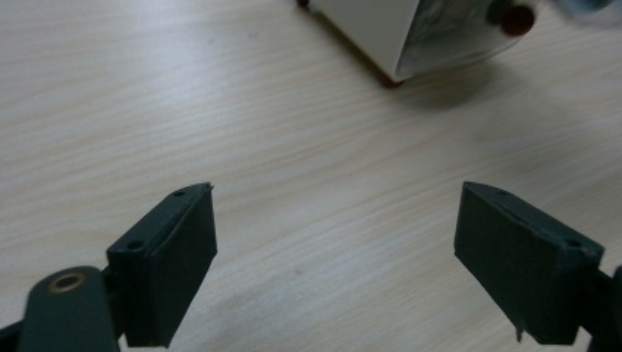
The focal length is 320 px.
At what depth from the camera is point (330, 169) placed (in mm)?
176

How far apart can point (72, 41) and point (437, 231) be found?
265mm

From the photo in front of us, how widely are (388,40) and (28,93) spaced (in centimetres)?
21.4

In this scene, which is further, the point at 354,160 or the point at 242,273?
the point at 354,160

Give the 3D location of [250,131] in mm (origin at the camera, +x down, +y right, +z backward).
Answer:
(-26, -36, -186)

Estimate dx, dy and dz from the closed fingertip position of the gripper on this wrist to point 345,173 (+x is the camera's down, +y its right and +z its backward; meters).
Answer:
(-0.009, 0.009, -0.061)

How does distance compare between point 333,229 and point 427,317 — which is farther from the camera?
point 333,229

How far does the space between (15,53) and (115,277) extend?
0.230m

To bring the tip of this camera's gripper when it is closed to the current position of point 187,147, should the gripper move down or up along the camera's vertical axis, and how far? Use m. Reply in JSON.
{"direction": "up", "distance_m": 0.023}

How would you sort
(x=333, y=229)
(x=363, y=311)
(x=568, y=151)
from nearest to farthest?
1. (x=363, y=311)
2. (x=333, y=229)
3. (x=568, y=151)

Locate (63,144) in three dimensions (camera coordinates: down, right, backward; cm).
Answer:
(-1.7, -13.1, -16.7)

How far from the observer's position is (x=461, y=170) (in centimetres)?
18.4

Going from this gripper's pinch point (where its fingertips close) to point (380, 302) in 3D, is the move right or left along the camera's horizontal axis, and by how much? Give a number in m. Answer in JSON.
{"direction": "right", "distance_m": 0.020}

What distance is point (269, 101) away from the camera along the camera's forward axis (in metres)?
0.202

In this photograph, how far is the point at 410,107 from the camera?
0.699ft

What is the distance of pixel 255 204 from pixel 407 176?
84 millimetres

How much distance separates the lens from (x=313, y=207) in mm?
160

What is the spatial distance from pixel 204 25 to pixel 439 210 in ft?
0.712

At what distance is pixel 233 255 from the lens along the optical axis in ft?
0.463

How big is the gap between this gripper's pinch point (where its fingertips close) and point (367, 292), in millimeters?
51

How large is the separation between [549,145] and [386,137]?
0.359 ft

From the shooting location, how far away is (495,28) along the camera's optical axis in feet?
0.624

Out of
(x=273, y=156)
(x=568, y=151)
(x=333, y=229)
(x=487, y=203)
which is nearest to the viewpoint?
(x=487, y=203)

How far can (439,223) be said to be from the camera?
162 mm

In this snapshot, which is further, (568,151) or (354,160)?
(568,151)

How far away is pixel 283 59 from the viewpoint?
0.230m

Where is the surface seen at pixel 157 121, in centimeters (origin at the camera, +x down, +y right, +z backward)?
(-3.2, -8.9, -18.3)
